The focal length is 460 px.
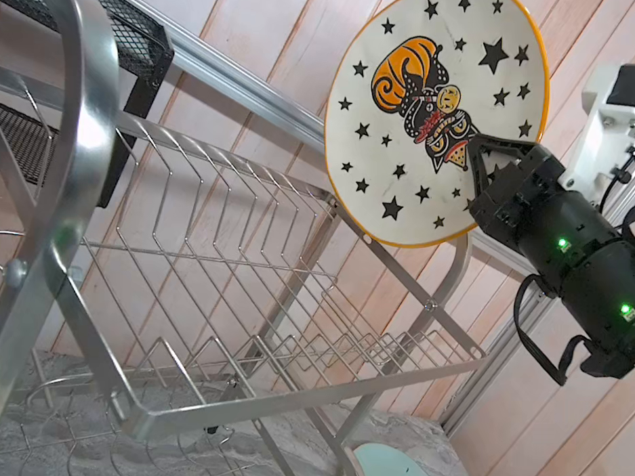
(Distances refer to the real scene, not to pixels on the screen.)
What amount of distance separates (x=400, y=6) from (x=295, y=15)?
17.5cm

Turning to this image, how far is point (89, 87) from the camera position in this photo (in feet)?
0.608

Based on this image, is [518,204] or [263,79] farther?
[263,79]

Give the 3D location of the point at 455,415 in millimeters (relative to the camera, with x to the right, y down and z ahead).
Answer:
(281, 342, 877)

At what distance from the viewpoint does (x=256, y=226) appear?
24.64 inches

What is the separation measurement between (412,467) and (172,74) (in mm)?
605

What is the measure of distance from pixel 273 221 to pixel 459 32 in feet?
1.118

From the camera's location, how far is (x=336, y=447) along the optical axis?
18.18 inches

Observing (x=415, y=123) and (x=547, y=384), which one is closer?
(x=415, y=123)

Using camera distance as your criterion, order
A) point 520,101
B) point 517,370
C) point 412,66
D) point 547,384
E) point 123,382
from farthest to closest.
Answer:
point 517,370 > point 547,384 > point 412,66 > point 520,101 > point 123,382

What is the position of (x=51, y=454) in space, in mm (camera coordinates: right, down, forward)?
(-247, 199, 508)

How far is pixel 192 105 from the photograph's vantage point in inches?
21.41

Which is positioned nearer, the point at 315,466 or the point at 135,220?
the point at 135,220

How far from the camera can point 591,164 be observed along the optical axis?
0.877 feet

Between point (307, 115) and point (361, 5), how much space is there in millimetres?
133

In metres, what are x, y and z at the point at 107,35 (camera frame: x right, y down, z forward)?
(-0.070, -0.066, 0.191)

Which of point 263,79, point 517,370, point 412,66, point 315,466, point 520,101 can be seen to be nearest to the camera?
point 520,101

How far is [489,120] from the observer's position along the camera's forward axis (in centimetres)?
35.5

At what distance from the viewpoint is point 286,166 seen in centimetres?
60.3

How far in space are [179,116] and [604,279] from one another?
458 mm

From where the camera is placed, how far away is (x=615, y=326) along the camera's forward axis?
0.214 m

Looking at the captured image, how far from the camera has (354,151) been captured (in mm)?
401

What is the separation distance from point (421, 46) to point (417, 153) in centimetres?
8.1
